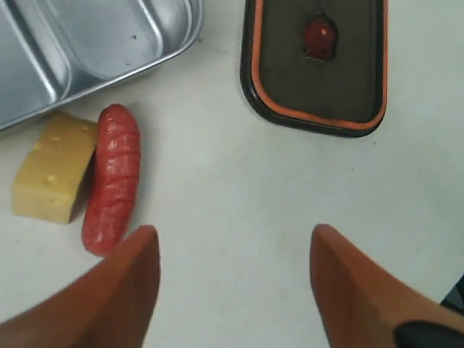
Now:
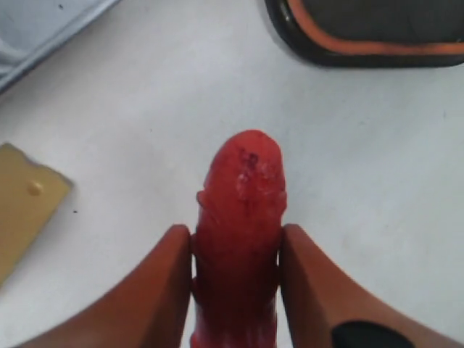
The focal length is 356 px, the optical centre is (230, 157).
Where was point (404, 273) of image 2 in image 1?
hidden
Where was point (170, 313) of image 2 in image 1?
on the gripper
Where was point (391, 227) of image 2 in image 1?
hidden
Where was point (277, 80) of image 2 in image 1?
[243, 125]
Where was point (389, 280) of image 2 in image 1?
hidden
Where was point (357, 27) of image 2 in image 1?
[293, 103]
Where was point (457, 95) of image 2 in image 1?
[360, 157]
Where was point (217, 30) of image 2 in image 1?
[209, 90]
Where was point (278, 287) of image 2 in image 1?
on the gripper
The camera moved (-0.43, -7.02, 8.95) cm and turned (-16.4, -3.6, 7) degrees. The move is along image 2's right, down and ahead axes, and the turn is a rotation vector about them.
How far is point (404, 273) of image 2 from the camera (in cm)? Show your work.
Match in image 1: hidden, so can't triangulate
Depth ≈ 22.1 cm
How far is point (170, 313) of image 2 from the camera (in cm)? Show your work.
Match in image 1: it moves with the camera, so can't triangulate
Depth ≈ 6.9 cm
